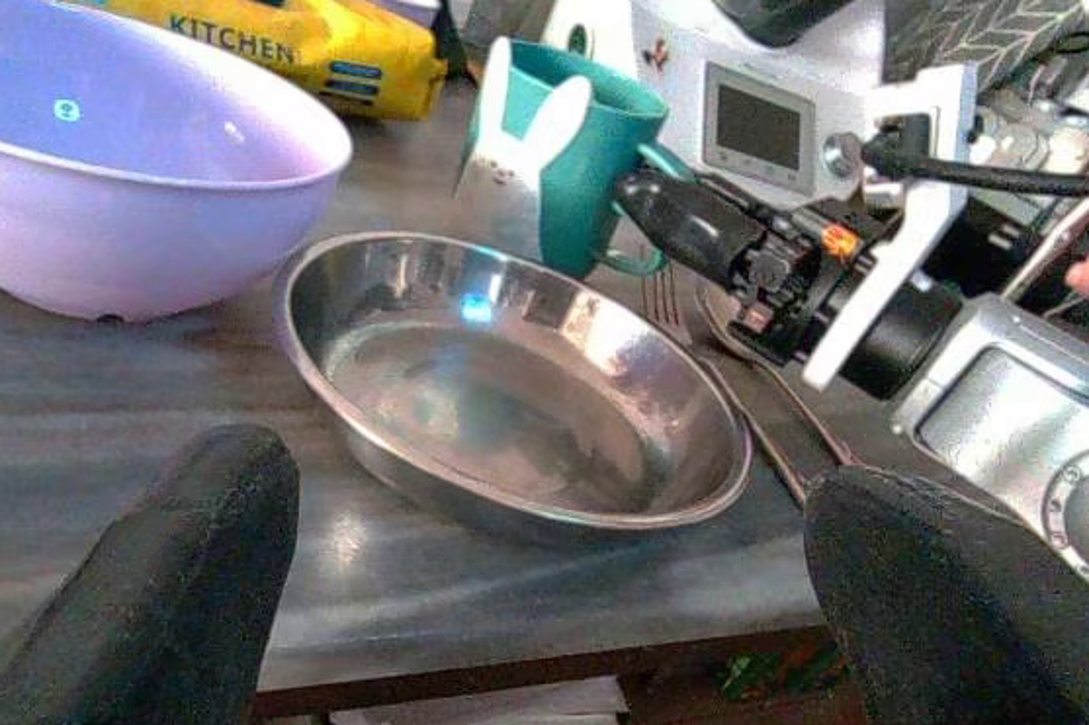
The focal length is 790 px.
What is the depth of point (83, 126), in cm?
28.0
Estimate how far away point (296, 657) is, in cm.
18.5
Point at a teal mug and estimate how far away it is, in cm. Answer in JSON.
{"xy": [622, 122], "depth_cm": 31.0}
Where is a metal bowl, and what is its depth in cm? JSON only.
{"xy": [501, 393], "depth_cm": 29.8}
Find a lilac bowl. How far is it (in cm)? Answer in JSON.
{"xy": [45, 112], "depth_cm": 27.2}
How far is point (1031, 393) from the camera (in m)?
0.24
